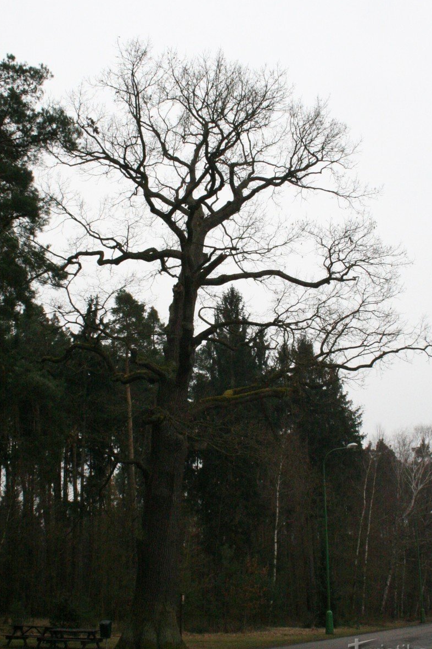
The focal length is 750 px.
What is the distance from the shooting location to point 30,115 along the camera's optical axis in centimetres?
2036

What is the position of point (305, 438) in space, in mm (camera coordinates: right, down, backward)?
(6131, 7840, -51349)

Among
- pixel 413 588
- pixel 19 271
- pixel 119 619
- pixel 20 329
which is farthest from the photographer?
pixel 413 588

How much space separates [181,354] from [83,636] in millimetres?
9371

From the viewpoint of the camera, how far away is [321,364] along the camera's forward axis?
19758mm

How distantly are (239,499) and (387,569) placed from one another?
52.3 feet

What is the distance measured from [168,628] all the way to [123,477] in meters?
28.6

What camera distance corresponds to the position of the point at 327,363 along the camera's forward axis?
19931 millimetres

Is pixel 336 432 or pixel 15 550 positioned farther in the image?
pixel 336 432

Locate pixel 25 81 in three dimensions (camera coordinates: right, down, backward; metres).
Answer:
(-5.37, -6.85, -20.96)

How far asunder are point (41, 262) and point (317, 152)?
8.04 metres

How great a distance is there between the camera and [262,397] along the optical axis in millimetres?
20455

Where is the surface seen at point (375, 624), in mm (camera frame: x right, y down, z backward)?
(10025, 18788, -47200)

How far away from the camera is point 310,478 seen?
46811 millimetres

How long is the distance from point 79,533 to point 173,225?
65.8ft

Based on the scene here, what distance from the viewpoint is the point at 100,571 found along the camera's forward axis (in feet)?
108

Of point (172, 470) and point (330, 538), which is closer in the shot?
point (172, 470)

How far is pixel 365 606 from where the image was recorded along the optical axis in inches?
2069

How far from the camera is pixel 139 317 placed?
3052cm

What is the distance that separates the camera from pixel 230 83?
19.6 meters

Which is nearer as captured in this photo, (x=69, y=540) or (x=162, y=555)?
(x=162, y=555)

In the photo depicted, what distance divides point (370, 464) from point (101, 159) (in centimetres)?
3838

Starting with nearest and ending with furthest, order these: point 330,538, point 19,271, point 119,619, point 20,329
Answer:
1. point 19,271
2. point 20,329
3. point 119,619
4. point 330,538
